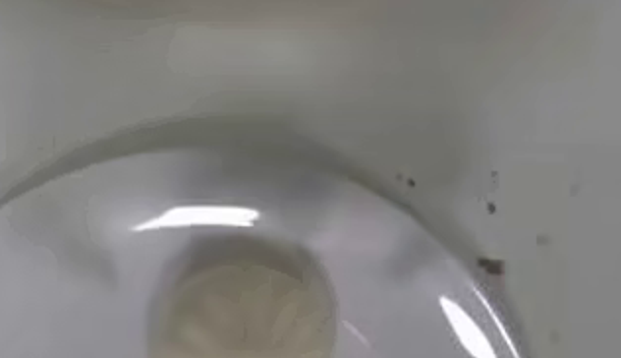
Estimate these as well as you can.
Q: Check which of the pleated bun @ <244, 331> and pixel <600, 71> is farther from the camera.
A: Pixel <600, 71>.
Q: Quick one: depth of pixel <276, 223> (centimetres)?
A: 30.1 cm.
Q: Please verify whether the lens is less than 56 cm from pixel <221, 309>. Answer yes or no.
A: Yes.
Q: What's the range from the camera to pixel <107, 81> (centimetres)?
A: 30.2 cm.
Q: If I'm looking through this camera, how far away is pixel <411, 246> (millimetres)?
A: 314 mm.
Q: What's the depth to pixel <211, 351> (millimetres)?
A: 284 mm.
